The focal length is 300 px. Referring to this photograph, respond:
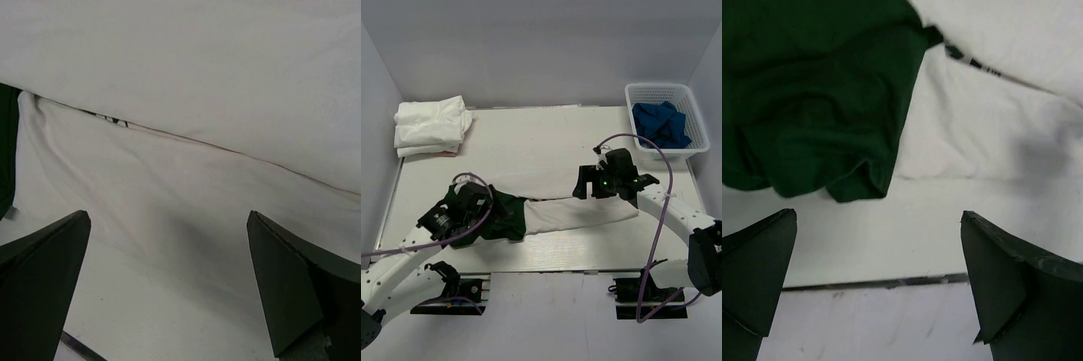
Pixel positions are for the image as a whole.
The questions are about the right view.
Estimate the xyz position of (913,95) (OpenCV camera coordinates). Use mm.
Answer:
(10, -76, 266)

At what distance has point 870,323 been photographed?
33.6 centimetres

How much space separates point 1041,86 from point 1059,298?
34.8 centimetres

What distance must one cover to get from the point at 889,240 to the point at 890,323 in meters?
0.116

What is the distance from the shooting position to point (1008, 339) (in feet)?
0.300

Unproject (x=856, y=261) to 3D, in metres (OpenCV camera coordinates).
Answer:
(-0.047, 0.083, 0.299)

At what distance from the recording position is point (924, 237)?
1.116ft

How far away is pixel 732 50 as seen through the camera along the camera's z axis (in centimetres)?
17.2

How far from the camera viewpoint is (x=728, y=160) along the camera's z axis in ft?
0.595

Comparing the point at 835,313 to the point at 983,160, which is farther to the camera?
the point at 983,160

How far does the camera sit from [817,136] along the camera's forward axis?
202mm

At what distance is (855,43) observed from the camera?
208 millimetres

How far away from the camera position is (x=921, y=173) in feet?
0.995

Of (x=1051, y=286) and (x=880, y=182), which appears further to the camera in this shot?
(x=880, y=182)

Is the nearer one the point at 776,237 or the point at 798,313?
the point at 776,237

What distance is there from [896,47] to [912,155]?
0.103m

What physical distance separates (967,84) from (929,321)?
0.995 feet

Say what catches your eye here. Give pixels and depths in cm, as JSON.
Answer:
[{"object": "metal rail", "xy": [879, 282], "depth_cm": 32.5}]
